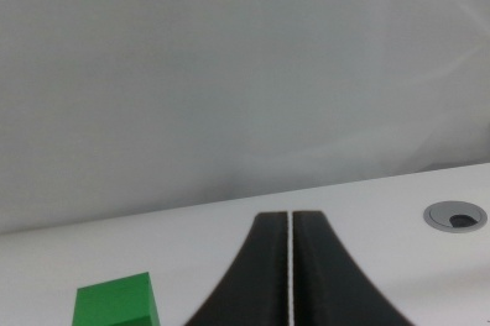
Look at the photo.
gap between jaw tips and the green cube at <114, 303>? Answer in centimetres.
27.9

